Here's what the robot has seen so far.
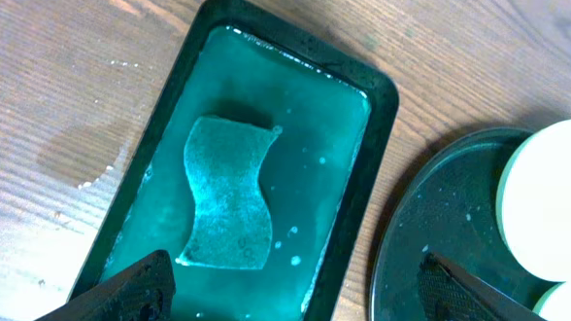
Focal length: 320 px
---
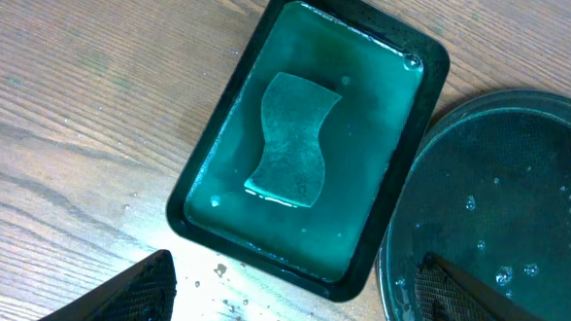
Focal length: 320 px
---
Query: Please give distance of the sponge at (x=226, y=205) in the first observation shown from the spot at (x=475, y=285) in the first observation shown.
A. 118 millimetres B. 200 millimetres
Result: B. 200 millimetres
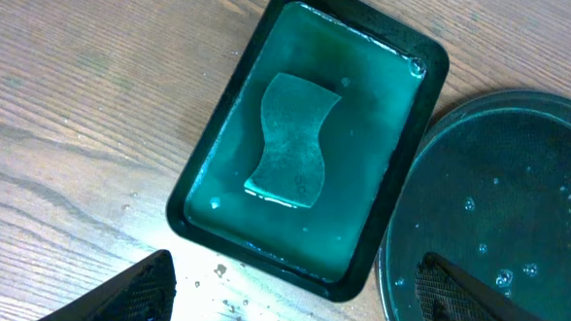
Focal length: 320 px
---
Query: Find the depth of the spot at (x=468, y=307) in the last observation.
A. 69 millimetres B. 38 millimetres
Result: A. 69 millimetres
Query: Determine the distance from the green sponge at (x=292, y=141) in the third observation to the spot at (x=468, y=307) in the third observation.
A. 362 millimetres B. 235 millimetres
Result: B. 235 millimetres
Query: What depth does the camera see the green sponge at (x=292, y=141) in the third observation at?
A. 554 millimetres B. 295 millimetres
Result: B. 295 millimetres
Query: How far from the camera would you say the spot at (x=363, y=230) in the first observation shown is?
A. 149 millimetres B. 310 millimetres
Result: B. 310 millimetres
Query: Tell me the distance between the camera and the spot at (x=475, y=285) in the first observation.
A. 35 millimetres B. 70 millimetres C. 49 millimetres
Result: B. 70 millimetres
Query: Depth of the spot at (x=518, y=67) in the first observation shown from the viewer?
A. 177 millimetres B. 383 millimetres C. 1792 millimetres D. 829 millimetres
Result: B. 383 millimetres
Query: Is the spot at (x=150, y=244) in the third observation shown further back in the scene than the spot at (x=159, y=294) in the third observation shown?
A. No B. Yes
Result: B. Yes
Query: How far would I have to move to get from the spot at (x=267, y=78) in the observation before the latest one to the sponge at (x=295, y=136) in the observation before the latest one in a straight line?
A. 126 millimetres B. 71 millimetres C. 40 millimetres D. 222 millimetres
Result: B. 71 millimetres
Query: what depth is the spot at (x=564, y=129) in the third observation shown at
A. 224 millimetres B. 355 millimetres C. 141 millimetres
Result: B. 355 millimetres
